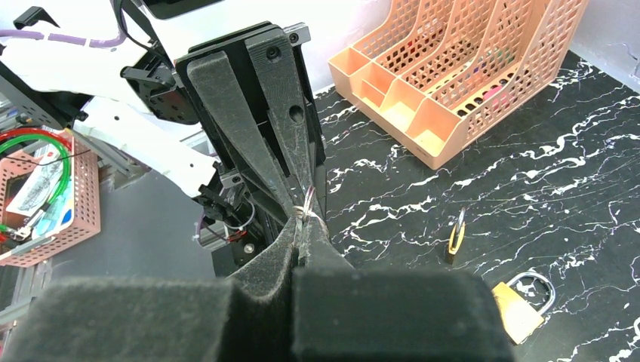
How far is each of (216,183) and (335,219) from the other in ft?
0.72

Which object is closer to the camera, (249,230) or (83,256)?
(249,230)

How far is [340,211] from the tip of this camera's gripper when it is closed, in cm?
46.5

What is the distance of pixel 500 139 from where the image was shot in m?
0.61

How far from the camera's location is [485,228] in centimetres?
52.5

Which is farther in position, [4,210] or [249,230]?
[4,210]

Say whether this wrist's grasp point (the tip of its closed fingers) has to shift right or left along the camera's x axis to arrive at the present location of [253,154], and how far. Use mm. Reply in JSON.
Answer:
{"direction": "left", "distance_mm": 29}

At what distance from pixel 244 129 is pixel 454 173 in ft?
1.65

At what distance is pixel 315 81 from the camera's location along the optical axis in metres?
0.83

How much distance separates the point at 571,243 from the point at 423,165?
25.8cm

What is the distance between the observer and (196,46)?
16.9 cm

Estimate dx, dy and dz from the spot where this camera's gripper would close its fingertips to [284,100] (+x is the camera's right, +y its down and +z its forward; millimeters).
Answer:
(-12, -63, 26)

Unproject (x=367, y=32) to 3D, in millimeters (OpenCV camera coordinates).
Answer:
(114, -364, 783)

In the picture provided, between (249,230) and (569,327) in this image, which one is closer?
(569,327)

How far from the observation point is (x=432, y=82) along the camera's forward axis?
0.71m

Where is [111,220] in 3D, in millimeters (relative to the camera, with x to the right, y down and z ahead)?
(-488, 84, 756)

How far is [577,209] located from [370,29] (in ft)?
1.86

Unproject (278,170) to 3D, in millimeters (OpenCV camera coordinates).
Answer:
(-23, -7, 179)

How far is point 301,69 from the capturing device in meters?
0.20

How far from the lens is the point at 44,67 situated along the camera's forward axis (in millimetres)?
347

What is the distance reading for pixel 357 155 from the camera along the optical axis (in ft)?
2.20

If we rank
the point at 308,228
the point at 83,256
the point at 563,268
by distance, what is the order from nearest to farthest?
1. the point at 308,228
2. the point at 563,268
3. the point at 83,256

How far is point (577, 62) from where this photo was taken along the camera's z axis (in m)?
0.66

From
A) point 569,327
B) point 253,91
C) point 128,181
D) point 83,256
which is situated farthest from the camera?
point 128,181

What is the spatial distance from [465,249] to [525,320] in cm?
12.4

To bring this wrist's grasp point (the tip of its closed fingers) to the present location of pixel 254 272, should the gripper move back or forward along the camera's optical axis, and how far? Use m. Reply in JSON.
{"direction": "back", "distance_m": 0.068}

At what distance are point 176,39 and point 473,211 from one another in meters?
0.52
